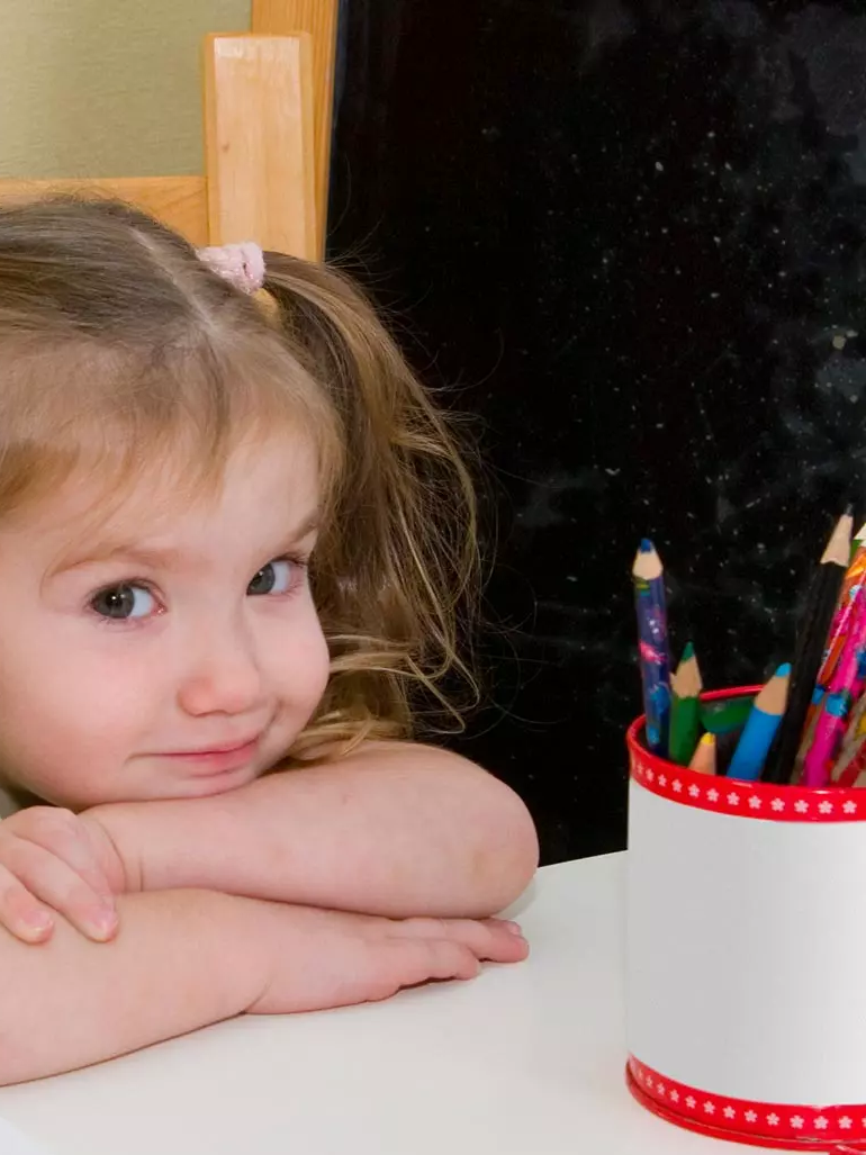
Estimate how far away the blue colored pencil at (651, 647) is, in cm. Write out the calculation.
Edges: (646, 540), (662, 755)
Real size across the line of sight ~ 6.2 cm
Size in pixels = sqrt((662 - 646)**2 + (755 - 540)**2) = 216 px
Focal length ~ 5010 px
Distance from the camera = focal length * real size / size in pixels = 5010 * 6.2 / 216 = 143.8 cm
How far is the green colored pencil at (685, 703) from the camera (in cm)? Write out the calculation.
Edges: (689, 643), (683, 764)
Real size across the line of sight ~ 3.5 cm
Size in pixels = sqrt((689 - 683)**2 + (764 - 643)**2) = 121 px
Distance from the camera = focal length * real size / size in pixels = 5010 * 3.5 / 121 = 144.9 cm
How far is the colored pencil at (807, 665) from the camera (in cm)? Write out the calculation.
Edges: (843, 514), (773, 782)
Real size across the line of sight ~ 7.8 cm
Size in pixels = sqrt((843 - 773)**2 + (782 - 514)**2) = 277 px
Distance from the camera = focal length * real size / size in pixels = 5010 * 7.8 / 277 = 141.1 cm
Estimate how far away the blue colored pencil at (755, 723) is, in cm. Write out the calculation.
Edges: (786, 663), (741, 780)
Real size across the line of sight ~ 3.5 cm
Size in pixels = sqrt((786 - 741)**2 + (780 - 663)**2) = 125 px
Distance from the camera = focal length * real size / size in pixels = 5010 * 3.5 / 125 = 140.3 cm
